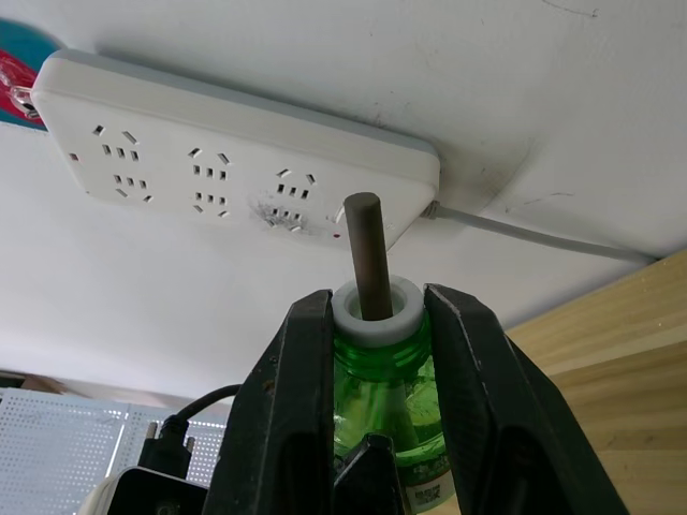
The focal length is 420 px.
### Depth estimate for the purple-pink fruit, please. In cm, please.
This image doesn't seem to have a purple-pink fruit in it.

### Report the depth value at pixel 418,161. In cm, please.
20.2 cm.

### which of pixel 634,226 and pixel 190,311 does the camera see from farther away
Pixel 190,311.

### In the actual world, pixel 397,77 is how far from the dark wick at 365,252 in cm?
12.3 cm.

